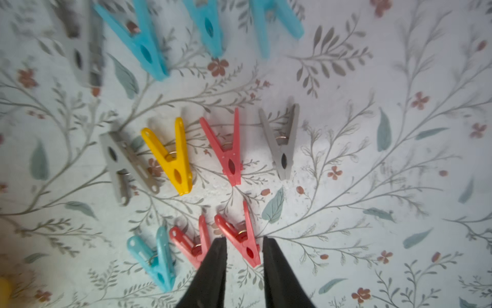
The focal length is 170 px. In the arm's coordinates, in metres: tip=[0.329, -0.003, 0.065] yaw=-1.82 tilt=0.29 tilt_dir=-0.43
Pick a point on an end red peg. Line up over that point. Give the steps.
End red peg: at (248, 250)
Where the gripper would land: (241, 199)
Offset right in the picture ≈ 0.007 m
Offset up in the picture ≈ -0.040 m
Picture right, in the arm's axes = (cos(yaw), sin(yaw)) = (cos(-1.82), sin(-1.82)) = (-0.247, -0.969)
Picture up, in the arm's axes = (-sin(yaw), cos(yaw)) = (0.969, -0.247)
Move = offset right × picture right + offset up × picture up = 0.007 × (-0.247, -0.969) + (-0.040) × (0.969, -0.247) = (-0.040, 0.003) m
New position = tip + move = (0.329, -0.003) + (-0.040, 0.003) = (0.289, 0.000) m
Length of the move = √((-0.040)² + 0.003²) = 0.040 m
Already lined up (within 0.02 m)? 0.040 ≥ 0.02, so no
